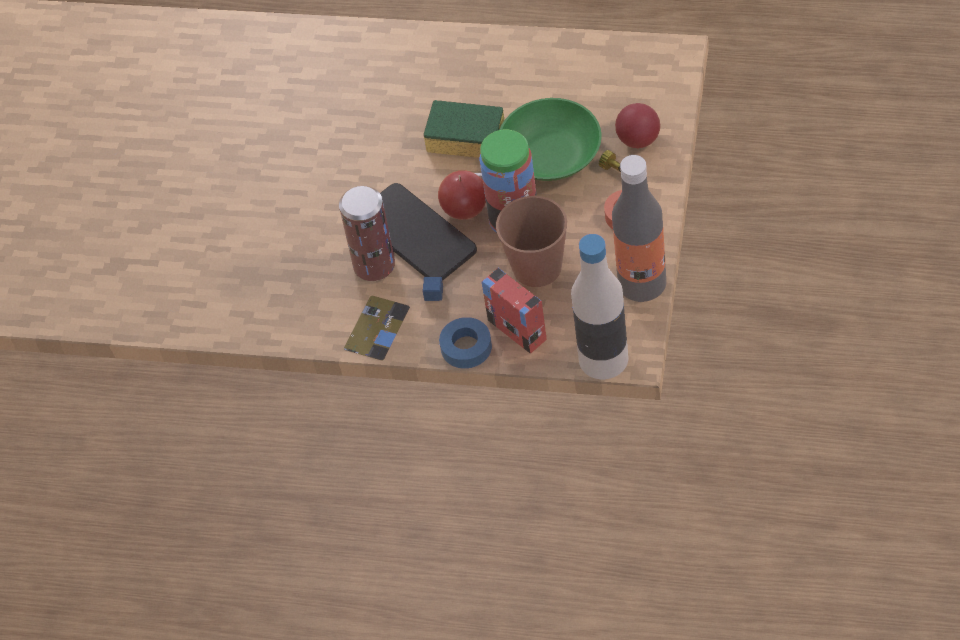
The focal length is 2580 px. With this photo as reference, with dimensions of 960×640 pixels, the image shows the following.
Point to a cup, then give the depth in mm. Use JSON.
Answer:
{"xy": [533, 239], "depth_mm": 3208}

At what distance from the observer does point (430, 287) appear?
10.423ft

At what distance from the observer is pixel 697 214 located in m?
4.391

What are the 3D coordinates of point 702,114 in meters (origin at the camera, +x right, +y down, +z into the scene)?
(0.389, -0.359, 4.516)

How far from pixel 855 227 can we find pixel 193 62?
136.1 centimetres

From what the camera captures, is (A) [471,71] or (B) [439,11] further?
(B) [439,11]

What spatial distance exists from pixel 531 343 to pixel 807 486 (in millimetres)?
1073

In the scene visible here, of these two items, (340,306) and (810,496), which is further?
(810,496)

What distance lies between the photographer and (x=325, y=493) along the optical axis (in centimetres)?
414.1

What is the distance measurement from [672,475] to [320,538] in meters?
0.567

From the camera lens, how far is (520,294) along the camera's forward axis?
308.3cm

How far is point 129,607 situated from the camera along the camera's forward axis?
13.301ft

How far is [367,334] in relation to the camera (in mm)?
3171

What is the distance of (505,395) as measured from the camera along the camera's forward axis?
4.216 m

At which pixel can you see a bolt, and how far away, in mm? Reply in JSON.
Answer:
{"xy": [609, 161], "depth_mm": 3271}

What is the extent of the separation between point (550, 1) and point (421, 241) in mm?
1556

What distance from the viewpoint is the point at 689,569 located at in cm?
399.7

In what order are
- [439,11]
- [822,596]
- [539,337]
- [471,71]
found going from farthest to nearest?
[439,11]
[822,596]
[471,71]
[539,337]

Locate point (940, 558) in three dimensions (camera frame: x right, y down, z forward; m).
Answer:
(0.707, 0.366, 3.966)
